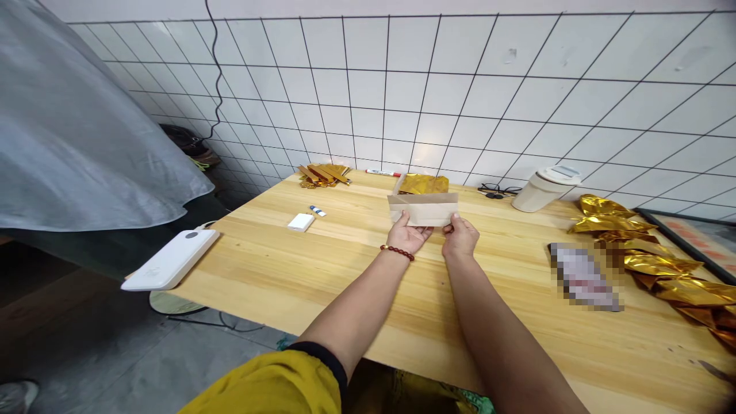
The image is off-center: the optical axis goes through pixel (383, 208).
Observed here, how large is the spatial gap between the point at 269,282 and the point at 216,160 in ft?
2.971

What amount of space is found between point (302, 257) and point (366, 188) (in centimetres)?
32.9

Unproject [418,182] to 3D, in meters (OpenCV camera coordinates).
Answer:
(0.115, -0.114, 0.598)

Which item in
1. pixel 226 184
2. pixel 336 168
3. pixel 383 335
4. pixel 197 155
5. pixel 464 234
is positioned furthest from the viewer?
pixel 226 184

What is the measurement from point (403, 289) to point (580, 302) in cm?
32.3

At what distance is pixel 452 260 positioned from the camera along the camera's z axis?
34.1cm

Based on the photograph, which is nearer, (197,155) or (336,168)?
(336,168)

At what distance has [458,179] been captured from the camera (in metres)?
0.629

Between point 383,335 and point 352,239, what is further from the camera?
point 352,239

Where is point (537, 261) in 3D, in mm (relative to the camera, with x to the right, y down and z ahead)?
(338, 154, 398)

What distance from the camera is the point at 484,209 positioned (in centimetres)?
52.6

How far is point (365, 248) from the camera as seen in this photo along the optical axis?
0.393 m

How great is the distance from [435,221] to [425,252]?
9.2 cm

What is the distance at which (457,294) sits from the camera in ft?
0.996

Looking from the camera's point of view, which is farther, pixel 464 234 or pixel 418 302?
pixel 464 234

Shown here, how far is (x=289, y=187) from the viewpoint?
0.578 m

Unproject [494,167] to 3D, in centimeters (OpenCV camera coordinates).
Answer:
(34.0, -16.7, 55.5)

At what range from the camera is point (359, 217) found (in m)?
0.475

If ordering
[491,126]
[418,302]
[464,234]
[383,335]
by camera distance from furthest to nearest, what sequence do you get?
[491,126]
[464,234]
[418,302]
[383,335]

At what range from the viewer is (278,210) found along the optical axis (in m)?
0.482

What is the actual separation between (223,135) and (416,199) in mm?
894

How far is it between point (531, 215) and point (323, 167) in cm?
70.6

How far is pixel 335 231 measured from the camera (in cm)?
43.2
